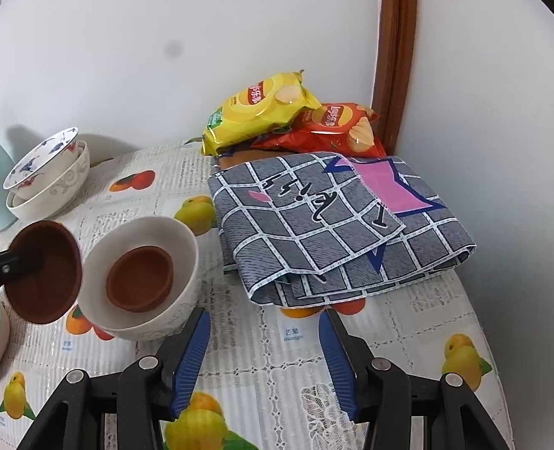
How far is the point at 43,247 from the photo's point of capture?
0.433 feet

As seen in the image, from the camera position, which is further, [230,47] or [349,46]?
[349,46]

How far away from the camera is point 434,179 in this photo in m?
0.410

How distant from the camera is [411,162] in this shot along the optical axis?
0.477 meters

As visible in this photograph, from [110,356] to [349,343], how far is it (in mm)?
227

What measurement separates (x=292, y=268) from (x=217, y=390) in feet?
0.386

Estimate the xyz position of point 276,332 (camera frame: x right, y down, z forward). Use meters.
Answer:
(0.000, 0.093, 0.210)

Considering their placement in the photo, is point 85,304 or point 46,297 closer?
point 46,297

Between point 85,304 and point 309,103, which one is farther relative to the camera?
point 309,103

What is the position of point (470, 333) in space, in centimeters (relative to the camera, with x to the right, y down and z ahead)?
(20.0, 10.4, 19.1)

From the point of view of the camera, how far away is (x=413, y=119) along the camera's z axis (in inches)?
17.18

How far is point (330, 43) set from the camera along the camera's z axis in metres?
0.396

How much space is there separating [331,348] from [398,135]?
1.782ft

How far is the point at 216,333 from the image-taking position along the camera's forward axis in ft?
0.683

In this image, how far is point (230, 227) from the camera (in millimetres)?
226

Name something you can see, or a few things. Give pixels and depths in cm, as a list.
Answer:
- glossy fruit-print tablecloth (302,382): 17.9 cm
- plain white wall (134,47): 32.0 cm

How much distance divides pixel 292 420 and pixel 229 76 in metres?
0.504

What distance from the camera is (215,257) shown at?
26.8 cm
